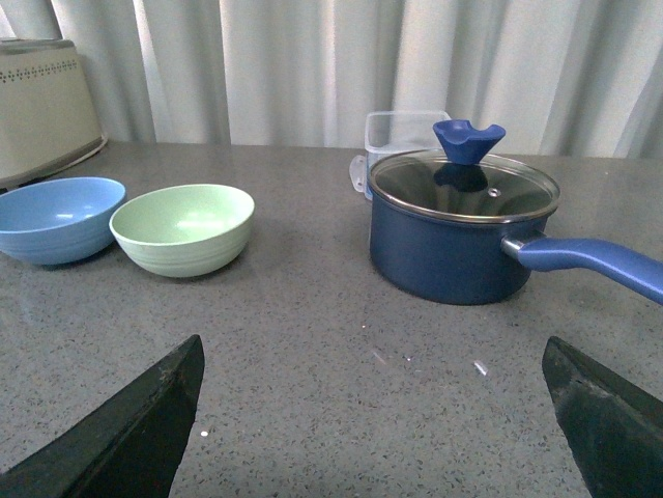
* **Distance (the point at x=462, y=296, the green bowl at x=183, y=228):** 30.2cm
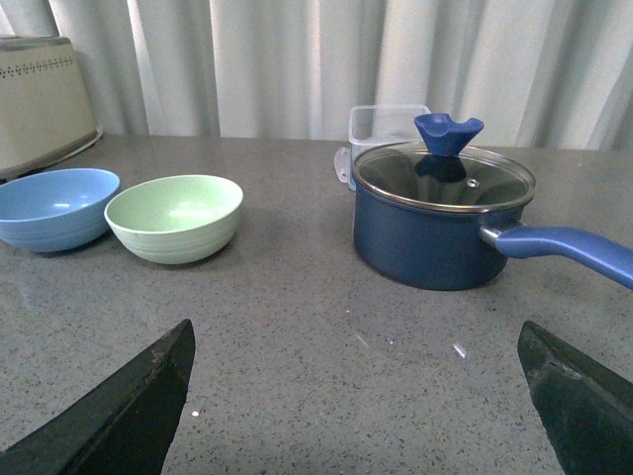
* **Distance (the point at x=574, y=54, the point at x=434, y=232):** 58.9cm
